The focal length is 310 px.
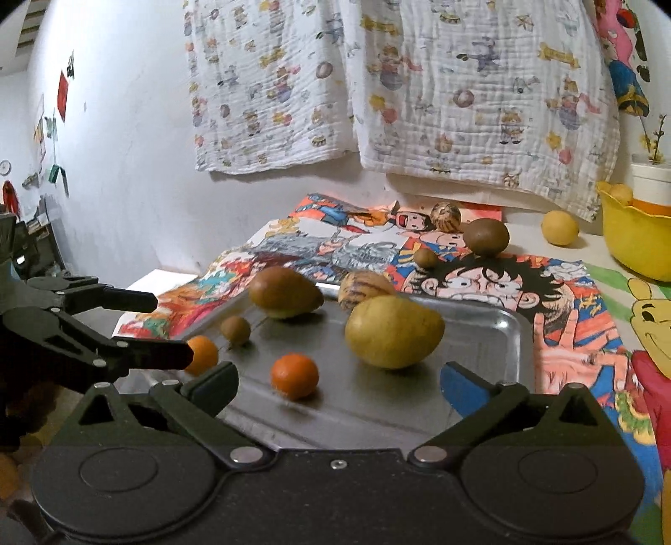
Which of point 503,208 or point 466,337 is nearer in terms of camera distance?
point 466,337

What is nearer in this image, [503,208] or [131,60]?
[503,208]

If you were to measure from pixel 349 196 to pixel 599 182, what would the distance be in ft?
1.606

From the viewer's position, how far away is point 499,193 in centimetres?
47.5

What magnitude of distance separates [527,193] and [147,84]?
1.177 meters

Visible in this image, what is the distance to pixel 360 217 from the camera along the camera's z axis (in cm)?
54.7

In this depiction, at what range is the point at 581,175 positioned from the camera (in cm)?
36.8

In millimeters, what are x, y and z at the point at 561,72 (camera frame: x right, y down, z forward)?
(343, -334, 302)

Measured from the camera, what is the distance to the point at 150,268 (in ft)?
4.217

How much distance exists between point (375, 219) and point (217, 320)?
0.330m

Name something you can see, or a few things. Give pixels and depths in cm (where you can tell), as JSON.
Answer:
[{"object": "yellow bowl", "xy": [638, 247]}, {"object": "metal tray", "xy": [518, 331], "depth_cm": 23.3}]

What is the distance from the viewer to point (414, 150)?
0.488 meters

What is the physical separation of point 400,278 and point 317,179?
1.269 ft

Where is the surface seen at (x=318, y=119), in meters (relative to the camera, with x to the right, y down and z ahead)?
(-0.040, -0.329, 0.547)

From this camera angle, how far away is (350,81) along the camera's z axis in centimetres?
49.8

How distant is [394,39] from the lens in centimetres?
40.4

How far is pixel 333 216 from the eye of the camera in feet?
1.770

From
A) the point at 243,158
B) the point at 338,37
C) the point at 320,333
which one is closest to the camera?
the point at 320,333
